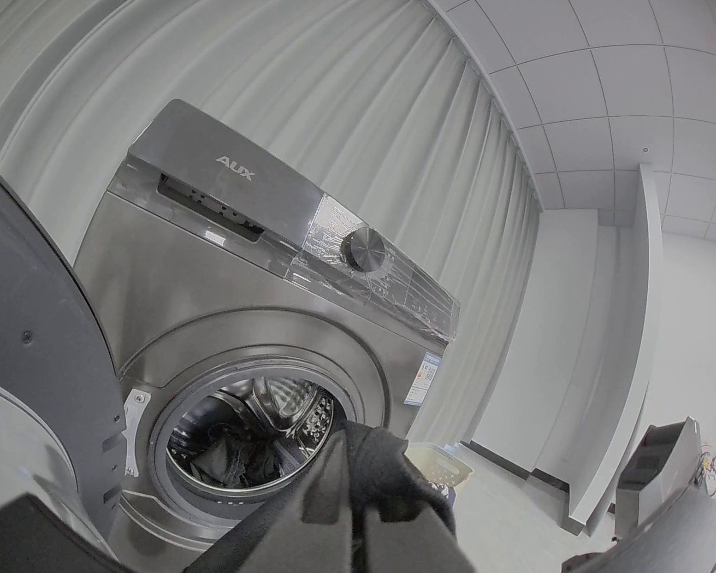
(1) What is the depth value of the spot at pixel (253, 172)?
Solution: Around 0.234 m.
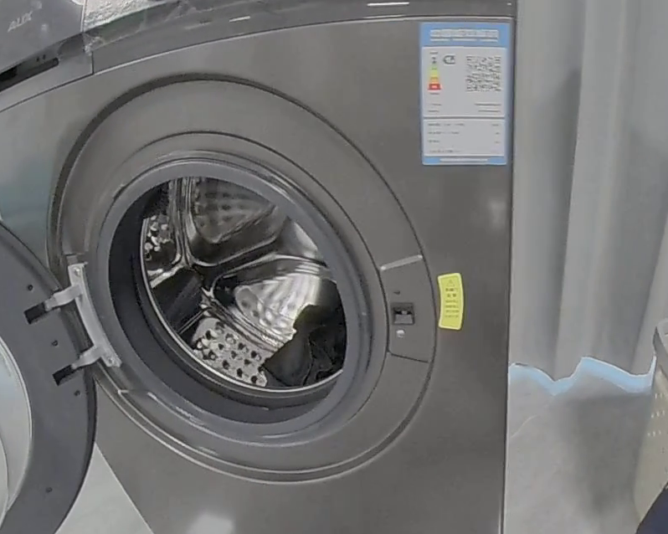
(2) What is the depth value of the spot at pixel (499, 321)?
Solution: Around 0.370 m.
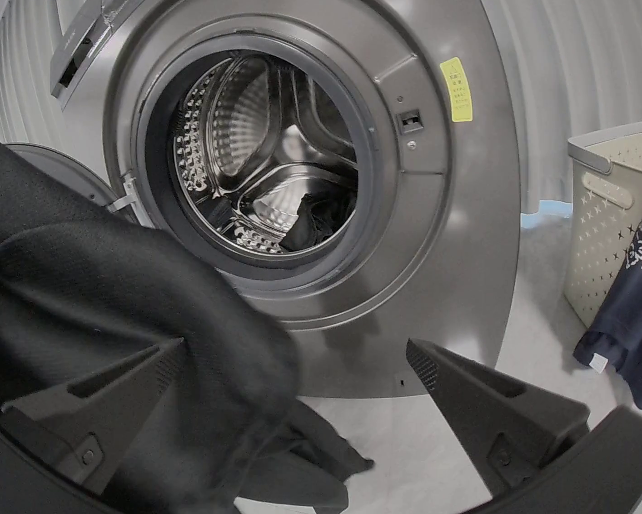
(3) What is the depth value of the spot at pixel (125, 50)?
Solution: Around 0.158 m.
